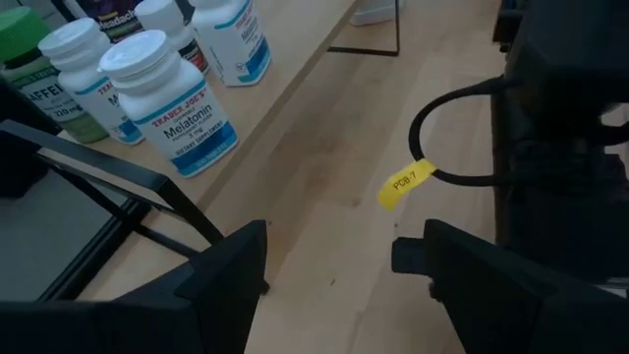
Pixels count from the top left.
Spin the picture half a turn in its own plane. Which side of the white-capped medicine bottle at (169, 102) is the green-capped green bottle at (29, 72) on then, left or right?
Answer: Right
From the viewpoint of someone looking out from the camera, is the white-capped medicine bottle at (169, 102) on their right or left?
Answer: Left
